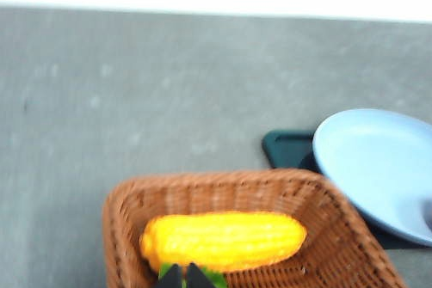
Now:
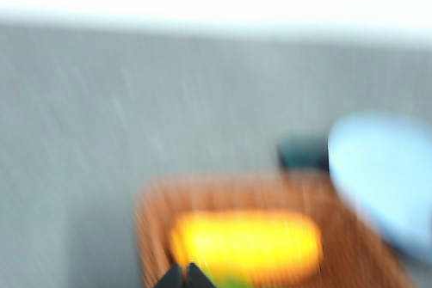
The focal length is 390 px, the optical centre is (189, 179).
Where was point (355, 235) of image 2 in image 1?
[342, 226]
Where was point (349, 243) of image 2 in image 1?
[336, 235]
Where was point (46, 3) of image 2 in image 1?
out of view
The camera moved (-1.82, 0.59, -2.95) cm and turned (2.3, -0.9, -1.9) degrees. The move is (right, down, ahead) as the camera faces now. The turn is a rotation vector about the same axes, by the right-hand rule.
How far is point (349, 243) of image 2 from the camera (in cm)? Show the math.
Match in image 1: (336, 235)
Lens distortion: small
Corrected for the turn = (336, 235) rotated by (-2.3, 0.9, 1.9) degrees = (342, 256)
Disparity in y = 256 − 243 = 13 px
Pixels from centre = 256 − 179 = 77 px
Depth = (focal length × move down − pixels from centre × move ahead) ÷ disparity = (390 × 0.59 − 77 × (-2.95)) ÷ 13 = (230.1 − (-227.15)) ÷ 13 = 457.25 ÷ 13 = 35.2 cm
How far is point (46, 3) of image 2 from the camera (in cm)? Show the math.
Match in image 1: out of view, so can't triangulate
Estimated depth ≈ 67.0 cm
